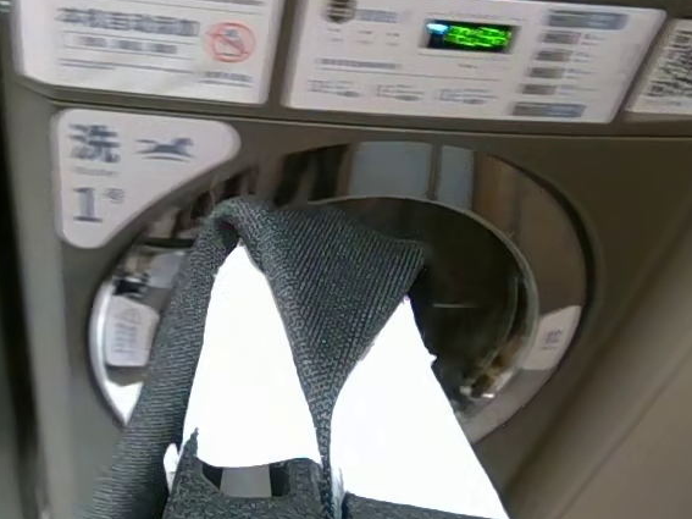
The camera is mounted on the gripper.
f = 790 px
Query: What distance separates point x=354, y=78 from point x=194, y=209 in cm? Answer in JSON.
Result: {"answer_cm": 17.9}
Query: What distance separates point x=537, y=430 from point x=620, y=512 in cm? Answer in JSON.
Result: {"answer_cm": 26.2}
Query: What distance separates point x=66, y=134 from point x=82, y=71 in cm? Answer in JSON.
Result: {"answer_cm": 6.1}
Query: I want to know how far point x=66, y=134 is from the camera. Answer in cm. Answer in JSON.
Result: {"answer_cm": 62.4}
